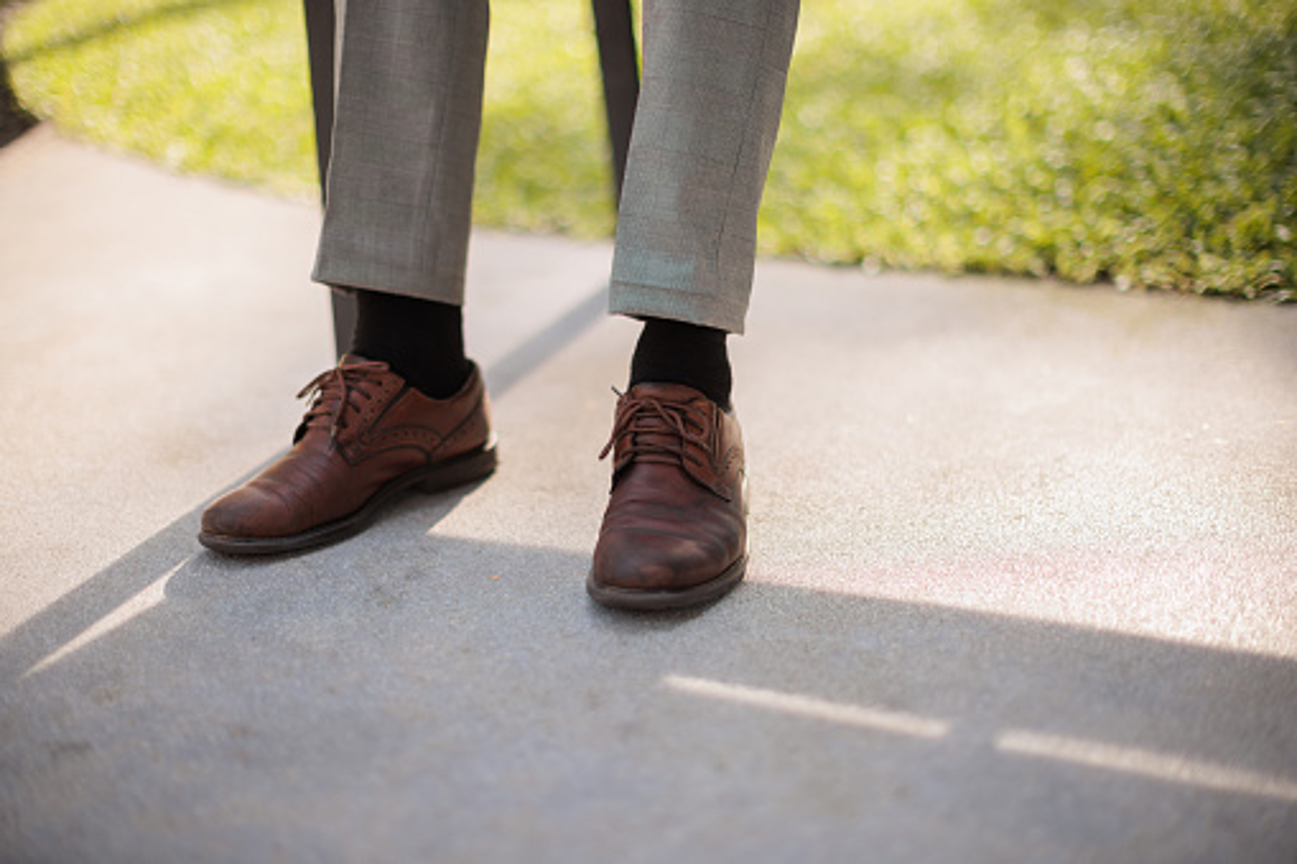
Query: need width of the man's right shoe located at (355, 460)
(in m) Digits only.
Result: 0.11
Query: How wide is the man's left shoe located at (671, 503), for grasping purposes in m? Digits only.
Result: 0.09
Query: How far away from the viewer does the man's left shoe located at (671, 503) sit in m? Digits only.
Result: 1.17
